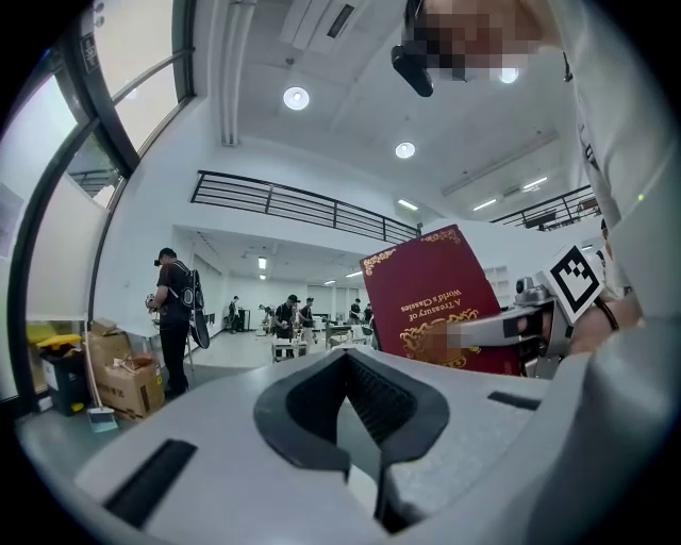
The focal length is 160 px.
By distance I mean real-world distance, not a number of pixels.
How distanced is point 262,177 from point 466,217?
960.2cm

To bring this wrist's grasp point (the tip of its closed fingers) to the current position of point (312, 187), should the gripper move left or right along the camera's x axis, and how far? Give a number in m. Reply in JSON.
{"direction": "left", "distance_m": 0.741}

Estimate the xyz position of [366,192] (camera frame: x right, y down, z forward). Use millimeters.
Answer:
(769, -2416, 4629)

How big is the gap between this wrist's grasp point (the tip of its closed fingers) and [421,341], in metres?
0.128

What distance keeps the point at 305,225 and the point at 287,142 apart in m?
2.606

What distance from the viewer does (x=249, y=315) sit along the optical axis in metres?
6.743

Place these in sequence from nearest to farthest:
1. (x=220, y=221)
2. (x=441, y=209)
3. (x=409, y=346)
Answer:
(x=409, y=346) < (x=220, y=221) < (x=441, y=209)

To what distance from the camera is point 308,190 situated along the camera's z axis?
3.668 meters

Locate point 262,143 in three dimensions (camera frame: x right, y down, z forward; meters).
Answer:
(-2.037, -3.281, 3.247)

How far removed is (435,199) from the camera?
6266mm

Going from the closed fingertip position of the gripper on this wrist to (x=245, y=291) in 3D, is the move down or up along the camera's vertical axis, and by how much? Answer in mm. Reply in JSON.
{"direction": "down", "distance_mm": 916}

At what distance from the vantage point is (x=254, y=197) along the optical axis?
3.026 metres

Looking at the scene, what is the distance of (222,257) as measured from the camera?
4.972 m

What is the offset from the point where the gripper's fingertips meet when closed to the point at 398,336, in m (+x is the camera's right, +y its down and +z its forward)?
(0.070, 0.037, 0.093)

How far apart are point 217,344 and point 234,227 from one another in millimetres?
4425

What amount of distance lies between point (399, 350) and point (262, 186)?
398.4 cm

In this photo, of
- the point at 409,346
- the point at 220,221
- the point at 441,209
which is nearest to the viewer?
the point at 409,346

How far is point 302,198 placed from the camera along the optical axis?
351.4 cm

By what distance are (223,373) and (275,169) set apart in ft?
14.604

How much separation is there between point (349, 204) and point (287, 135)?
2.667m

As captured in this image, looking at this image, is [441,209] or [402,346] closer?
[402,346]

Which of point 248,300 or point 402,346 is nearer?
point 402,346

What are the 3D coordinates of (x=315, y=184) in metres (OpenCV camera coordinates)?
(-0.667, -2.202, 3.805)

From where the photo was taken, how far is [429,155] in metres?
4.463

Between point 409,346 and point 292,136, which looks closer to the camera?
point 409,346

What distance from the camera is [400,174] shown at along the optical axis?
207.11 inches

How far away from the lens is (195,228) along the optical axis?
2.300 metres
